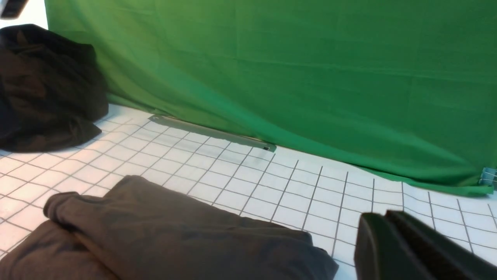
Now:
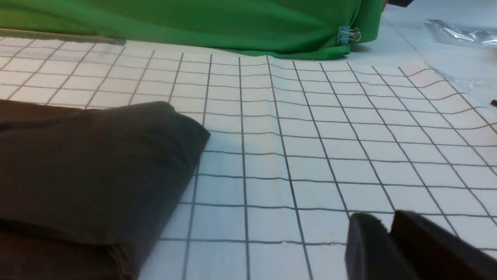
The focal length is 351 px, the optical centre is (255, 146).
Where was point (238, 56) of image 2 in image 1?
[373, 177]
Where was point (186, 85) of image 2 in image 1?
[321, 203]
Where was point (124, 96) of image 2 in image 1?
[270, 206]
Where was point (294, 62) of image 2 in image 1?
[429, 193]
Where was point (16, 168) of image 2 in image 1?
out of view
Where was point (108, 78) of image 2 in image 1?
[259, 185]
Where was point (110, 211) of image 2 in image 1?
out of view
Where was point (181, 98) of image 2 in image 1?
[316, 218]
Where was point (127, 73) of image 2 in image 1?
[275, 182]
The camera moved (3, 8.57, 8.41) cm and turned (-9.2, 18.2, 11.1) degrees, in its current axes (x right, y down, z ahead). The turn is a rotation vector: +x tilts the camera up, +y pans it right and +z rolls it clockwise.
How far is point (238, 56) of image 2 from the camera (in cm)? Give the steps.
Same point in image 1: (373, 177)
Lens distortion: small
With the camera's turn undone = (373, 177) rotated by (9.2, -18.2, -11.1) degrees = (256, 109)
Shift in y = 109 − 56 = 53 px
Pixels from centre = 109 − 146 = -37 px
Depth = (focal length × move down − pixels from centre × move ahead) / shift = (351 × 8.57 − (-37) × 8.41) / 53 = (3008.07 − (-311.17)) / 53 = 3319.24 / 53 = 62.6 cm
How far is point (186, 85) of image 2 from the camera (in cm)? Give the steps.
Same point in image 1: (321, 203)
Lens distortion: small
With the camera's turn undone = (321, 203) rotated by (9.2, -18.2, -11.1) degrees = (213, 143)
Shift in y = 143 − 85 = 58 px
Pixels from centre = 143 − 146 = -3 px
Depth = (focal length × move down − pixels from centre × move ahead) / shift = (351 × 8.57 − (-3) × 8.41) / 58 = (3008.07 − (-25.23)) / 58 = 3033.3 / 58 = 52.3 cm
